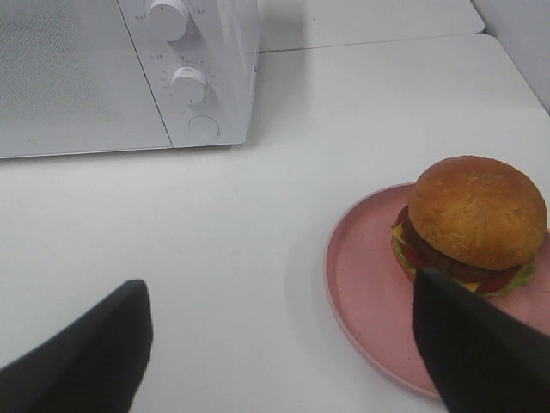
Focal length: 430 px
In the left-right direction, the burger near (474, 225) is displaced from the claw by 15.6 cm right.
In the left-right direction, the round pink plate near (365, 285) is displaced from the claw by 8.6 cm right.
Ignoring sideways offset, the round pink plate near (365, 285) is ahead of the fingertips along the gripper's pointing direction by 23.2 cm.
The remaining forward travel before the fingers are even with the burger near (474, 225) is 19.4 cm.
